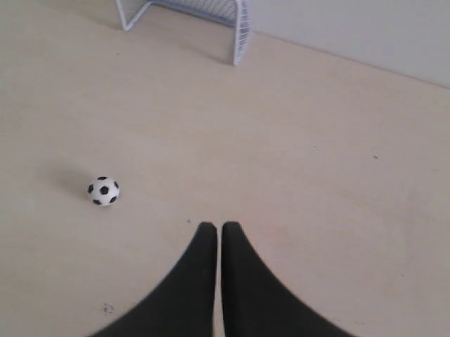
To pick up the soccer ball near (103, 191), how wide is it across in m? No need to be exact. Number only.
0.03
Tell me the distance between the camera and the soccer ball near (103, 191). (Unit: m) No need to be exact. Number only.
0.40
